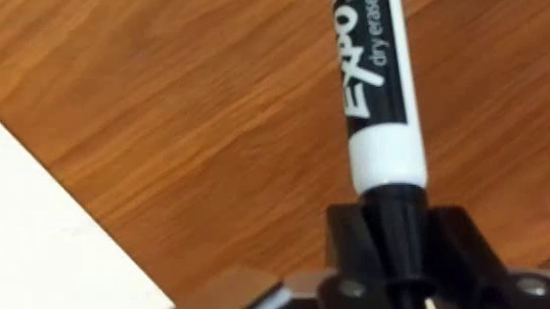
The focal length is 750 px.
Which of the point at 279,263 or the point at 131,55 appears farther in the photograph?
the point at 279,263

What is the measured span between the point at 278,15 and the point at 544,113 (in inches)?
5.23

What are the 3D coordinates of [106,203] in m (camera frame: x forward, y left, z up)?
(0.365, 0.082, -0.024)

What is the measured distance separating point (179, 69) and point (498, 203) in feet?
0.551

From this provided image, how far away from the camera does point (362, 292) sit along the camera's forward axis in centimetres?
12.4

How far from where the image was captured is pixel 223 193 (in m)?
0.364

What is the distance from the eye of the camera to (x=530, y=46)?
338mm

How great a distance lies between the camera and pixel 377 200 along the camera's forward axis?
0.165 meters

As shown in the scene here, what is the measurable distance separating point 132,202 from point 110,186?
1.3 cm

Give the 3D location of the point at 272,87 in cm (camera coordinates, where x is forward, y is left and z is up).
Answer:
(34.4, 0.1, 3.1)

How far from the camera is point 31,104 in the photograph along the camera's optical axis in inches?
13.60

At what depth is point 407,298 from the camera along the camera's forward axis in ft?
0.519

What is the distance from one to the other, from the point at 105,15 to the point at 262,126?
8.6 centimetres

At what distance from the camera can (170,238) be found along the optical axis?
37.3 centimetres

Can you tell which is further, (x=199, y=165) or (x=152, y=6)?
(x=199, y=165)

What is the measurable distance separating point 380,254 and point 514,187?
0.227 meters

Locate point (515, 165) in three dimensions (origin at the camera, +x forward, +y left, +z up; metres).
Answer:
(0.361, -0.116, -0.005)

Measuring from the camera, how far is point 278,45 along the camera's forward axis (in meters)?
0.337

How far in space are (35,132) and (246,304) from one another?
257 millimetres

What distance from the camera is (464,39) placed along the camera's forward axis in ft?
1.104
